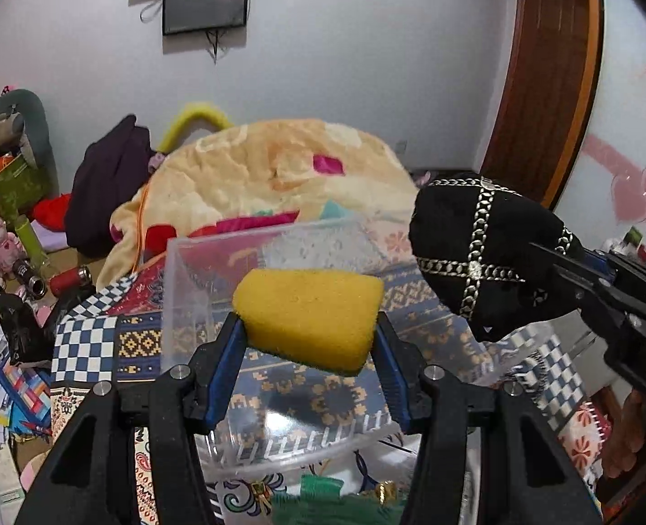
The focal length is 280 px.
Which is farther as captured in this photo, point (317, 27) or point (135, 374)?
point (317, 27)

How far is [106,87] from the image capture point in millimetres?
854

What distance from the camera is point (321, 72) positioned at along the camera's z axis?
1240mm

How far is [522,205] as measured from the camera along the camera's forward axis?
0.111 meters

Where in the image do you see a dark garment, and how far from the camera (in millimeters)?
[104,191], 529 millimeters

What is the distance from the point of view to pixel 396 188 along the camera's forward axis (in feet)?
2.291

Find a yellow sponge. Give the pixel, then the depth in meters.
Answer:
[308, 318], 0.105 meters

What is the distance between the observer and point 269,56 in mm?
1094

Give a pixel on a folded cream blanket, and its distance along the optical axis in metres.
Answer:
(281, 173), 0.641 metres

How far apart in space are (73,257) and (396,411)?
0.935 m

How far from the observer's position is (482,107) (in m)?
1.699

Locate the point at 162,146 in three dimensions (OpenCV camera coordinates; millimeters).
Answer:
(-841, -605, 1198)

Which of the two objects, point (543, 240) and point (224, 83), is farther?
point (224, 83)

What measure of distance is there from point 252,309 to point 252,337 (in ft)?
0.039

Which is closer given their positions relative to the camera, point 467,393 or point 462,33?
point 467,393

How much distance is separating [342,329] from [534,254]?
9.5cm

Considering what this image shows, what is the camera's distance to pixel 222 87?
112.8 cm

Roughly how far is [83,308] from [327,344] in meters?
0.314

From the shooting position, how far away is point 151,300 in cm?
28.5

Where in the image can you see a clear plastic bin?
[186, 300]

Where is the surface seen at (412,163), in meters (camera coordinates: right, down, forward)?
(0.667, -0.719, 1.889)
